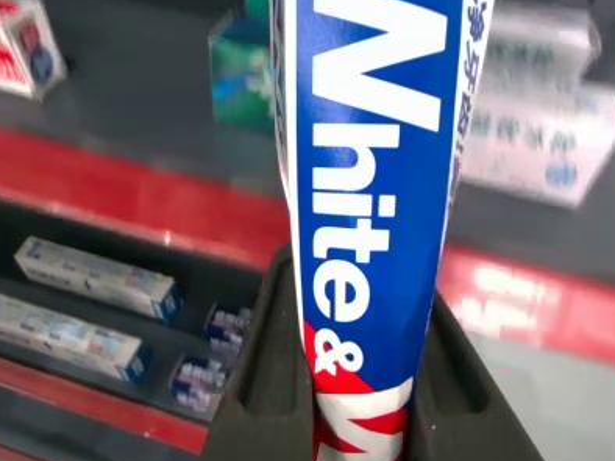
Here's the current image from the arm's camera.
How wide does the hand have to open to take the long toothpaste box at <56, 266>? 2.5 in
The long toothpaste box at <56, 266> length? 10.3 in
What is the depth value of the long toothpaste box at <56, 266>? 30.4 in
